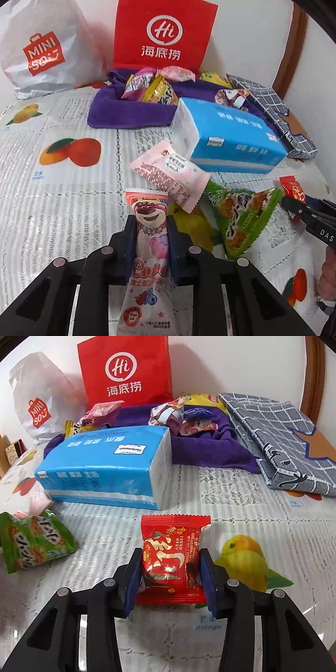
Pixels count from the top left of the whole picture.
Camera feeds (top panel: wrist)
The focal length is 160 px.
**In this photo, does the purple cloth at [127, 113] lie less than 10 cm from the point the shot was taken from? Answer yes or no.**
No.

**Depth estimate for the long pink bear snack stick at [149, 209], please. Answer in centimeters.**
11.6 cm.

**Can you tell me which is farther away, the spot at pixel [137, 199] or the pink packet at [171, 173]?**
The pink packet at [171, 173].

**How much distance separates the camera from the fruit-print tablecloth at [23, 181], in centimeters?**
12.4 cm.

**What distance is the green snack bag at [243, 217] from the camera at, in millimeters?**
116 mm.

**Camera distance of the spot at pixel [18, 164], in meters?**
0.135 m.

